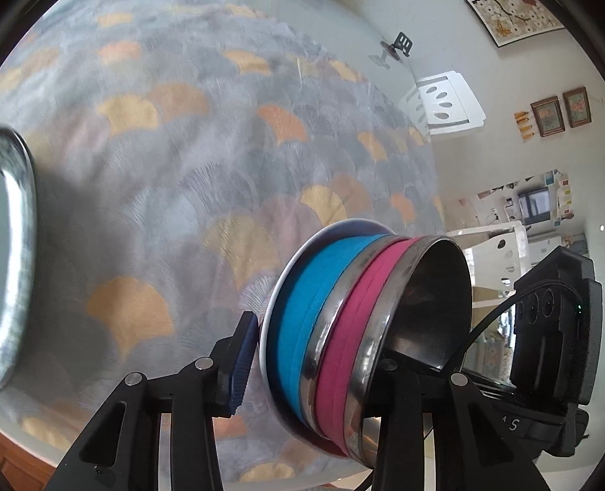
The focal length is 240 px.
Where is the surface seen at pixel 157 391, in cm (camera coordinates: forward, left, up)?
(6.1, 5.0, -5.0)

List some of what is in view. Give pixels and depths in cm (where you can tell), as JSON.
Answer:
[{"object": "patterned plate", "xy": [10, 261]}, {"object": "tablecloth", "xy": [204, 158], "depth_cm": 16.5}]

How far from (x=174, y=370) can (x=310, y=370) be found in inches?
3.91

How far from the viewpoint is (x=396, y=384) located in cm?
6.5

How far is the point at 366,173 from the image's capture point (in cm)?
27.8

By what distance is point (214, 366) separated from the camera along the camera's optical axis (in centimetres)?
7.5

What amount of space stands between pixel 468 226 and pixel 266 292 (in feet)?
13.492

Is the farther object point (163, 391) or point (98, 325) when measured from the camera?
point (98, 325)

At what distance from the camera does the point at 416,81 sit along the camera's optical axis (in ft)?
2.368

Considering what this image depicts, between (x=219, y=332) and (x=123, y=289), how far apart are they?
0.069 meters

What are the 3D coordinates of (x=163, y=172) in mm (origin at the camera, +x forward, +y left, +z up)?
(145, 97, 52)

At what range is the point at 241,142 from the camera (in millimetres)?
186

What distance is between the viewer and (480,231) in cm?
91.8

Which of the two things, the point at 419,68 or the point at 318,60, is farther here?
the point at 419,68

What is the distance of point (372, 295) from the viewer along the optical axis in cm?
7.9

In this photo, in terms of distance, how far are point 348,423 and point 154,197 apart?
0.166 meters

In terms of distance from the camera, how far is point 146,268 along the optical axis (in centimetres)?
12.8

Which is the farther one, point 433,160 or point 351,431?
point 433,160
